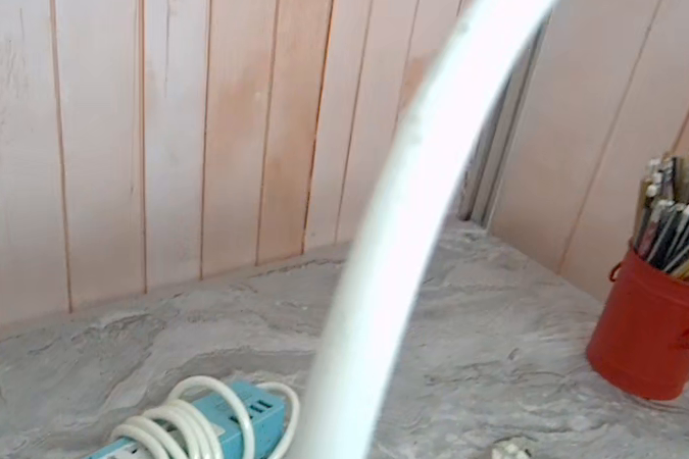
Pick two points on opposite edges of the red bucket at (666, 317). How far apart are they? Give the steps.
Physical span ≈ 10.9 cm
Opposite edges: (637, 395), (676, 280)
Span in the image = √((676 − 637)² + (395 − 280)²) = 121 px
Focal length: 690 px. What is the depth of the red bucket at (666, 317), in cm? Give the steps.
Depth = focal length × physical span ÷ span in the image = 690 × 10.9 ÷ 121 = 62.2 cm
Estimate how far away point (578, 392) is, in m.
0.62
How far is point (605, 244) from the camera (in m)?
0.81
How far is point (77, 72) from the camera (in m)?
0.55
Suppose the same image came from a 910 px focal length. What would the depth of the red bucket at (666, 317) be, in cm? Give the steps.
Depth = focal length × physical span ÷ span in the image = 910 × 10.9 ÷ 121 = 82.0 cm
